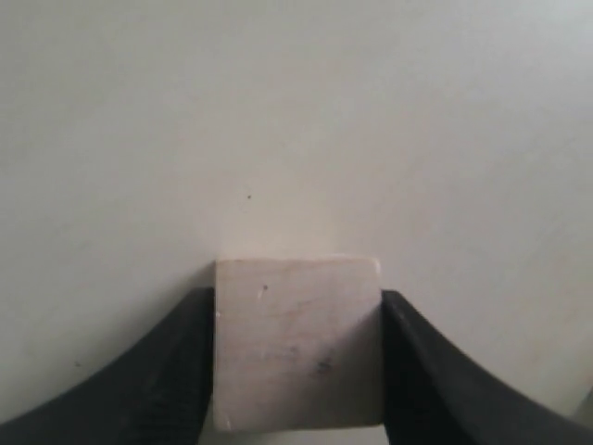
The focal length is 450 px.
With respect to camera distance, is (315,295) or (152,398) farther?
(315,295)

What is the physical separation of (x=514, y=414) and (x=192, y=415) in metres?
0.06

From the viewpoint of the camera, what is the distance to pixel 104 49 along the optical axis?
145mm

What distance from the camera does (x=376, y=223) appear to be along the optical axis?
0.509ft

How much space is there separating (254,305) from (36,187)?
0.08 metres

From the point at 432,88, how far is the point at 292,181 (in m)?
0.06

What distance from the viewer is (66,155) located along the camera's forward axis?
0.461ft

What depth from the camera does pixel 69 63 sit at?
0.469 feet

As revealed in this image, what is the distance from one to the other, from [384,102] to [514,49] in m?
0.06

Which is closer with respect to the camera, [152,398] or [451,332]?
[152,398]

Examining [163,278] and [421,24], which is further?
[421,24]

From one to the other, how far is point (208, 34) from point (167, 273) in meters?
0.08

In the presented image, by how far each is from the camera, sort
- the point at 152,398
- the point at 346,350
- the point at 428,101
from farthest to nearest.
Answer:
1. the point at 428,101
2. the point at 346,350
3. the point at 152,398

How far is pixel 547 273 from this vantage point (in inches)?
6.45

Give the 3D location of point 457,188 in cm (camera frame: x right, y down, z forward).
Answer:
(5.7, -0.5, 16.1)

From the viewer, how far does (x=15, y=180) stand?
0.451ft

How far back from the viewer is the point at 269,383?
10.0 centimetres

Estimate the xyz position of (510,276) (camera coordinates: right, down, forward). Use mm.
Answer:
(76, 26, 161)

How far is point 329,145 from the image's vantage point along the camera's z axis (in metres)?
0.15

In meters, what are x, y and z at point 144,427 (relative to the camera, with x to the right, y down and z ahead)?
(-0.022, 0.032, 0.066)

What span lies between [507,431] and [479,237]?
10.7cm

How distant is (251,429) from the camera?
99 mm

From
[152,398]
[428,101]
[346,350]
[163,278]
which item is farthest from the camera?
[428,101]
